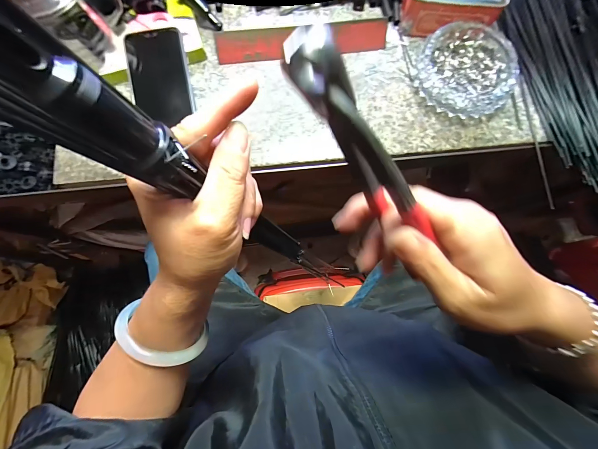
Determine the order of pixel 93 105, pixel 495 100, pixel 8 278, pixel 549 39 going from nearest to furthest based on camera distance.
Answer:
1. pixel 93 105
2. pixel 495 100
3. pixel 549 39
4. pixel 8 278

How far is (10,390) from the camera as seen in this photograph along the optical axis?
2.937 ft

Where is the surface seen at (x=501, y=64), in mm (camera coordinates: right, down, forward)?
(261, -207, 346)

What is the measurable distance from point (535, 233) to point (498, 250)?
3.633 feet

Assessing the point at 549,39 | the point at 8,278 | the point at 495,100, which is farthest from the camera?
the point at 8,278

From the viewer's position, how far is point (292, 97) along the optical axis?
363 mm

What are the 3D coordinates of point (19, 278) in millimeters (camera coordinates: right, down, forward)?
(-937, 182, 896)

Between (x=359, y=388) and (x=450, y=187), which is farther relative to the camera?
(x=450, y=187)

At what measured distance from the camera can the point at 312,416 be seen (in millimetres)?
204

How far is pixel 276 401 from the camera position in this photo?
0.699 feet

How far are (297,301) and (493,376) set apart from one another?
1.292ft

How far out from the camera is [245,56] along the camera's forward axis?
369 mm

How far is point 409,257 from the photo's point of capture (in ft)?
0.490

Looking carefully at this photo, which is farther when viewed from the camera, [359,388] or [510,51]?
[510,51]

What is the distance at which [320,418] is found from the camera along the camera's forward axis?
0.201 metres

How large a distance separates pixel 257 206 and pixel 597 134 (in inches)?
17.57

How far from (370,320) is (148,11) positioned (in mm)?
522

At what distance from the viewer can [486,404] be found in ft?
0.697

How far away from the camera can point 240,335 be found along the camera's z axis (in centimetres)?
44.6

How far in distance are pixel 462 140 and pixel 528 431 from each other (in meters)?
0.305

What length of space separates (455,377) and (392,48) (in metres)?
0.408

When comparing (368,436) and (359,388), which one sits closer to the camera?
(368,436)

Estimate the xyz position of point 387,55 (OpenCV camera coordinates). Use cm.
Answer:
(12.4, -23.7, 37.6)
